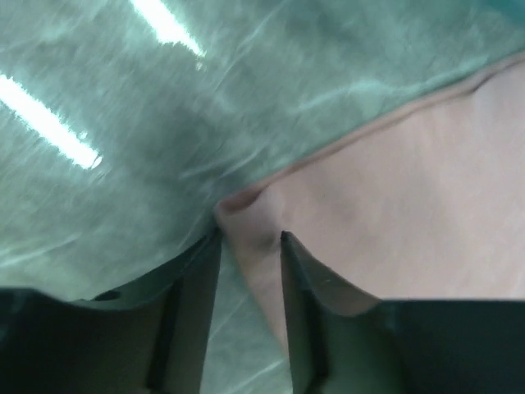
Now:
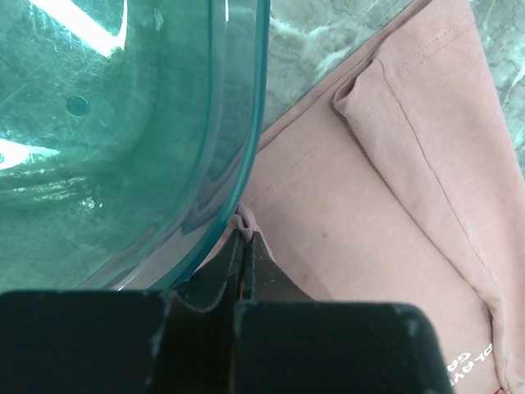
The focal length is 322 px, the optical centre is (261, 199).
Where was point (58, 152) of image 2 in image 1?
out of view
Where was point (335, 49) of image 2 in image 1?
out of view
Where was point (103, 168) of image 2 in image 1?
out of view
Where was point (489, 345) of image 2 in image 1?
out of view
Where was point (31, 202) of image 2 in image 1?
out of view
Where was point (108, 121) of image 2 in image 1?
out of view
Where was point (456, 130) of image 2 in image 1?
out of view
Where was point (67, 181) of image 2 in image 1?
out of view
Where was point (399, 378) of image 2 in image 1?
on the gripper
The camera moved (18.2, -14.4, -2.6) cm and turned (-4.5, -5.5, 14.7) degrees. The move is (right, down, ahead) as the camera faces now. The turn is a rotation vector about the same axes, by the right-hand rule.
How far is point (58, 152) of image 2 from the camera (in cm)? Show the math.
Same point in image 1: out of view, so can't triangulate
Depth by eye ≈ 14.5 cm
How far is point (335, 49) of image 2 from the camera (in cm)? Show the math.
Same point in image 1: out of view, so can't triangulate
Depth by eye ≈ 16.8 cm
